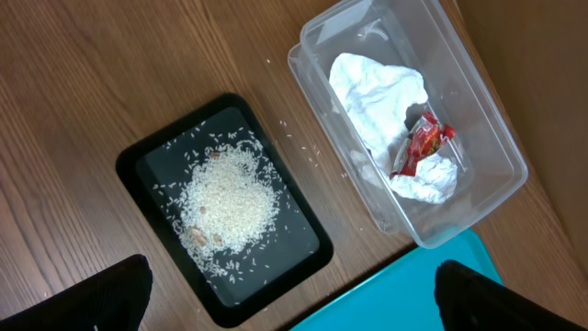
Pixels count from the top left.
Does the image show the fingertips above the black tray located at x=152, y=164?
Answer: No.
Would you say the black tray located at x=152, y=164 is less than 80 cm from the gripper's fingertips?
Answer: Yes.
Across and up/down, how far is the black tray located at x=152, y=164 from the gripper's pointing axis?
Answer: Left 19.8 cm, down 10.4 cm.
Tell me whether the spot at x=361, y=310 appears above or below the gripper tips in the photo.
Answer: Below.
